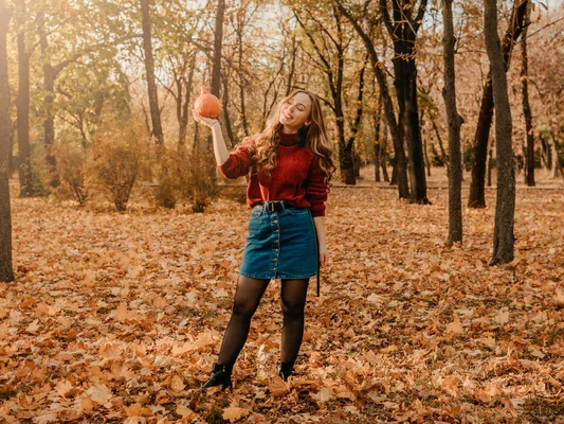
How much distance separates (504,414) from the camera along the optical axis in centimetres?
324

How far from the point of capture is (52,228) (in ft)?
37.2

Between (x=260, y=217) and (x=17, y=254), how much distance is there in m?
6.50

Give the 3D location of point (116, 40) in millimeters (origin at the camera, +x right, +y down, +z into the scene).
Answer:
(-5400, -5592, 17585)

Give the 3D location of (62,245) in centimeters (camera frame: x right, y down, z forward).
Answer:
(-379, 58, 932)

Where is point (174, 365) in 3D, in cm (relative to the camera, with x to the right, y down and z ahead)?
(-82, 116, 406)

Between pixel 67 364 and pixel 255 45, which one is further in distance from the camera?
pixel 255 45

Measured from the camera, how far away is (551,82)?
98.3 feet

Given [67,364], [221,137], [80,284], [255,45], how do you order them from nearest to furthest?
[221,137]
[67,364]
[80,284]
[255,45]

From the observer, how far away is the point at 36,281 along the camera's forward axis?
6850 mm

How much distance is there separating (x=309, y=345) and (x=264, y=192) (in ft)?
5.74

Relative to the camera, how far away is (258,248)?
3480 millimetres

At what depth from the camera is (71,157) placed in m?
15.4

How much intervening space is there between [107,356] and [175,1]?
15646 millimetres

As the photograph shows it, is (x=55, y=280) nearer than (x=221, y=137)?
No

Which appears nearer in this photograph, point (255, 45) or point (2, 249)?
point (2, 249)

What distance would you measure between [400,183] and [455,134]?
1021 cm

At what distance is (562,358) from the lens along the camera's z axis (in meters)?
4.20

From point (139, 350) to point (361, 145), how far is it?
3563 centimetres

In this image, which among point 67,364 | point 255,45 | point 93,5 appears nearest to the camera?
point 67,364

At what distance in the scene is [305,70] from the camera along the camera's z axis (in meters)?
34.2

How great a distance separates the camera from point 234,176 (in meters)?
3.46

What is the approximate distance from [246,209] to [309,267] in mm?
11574
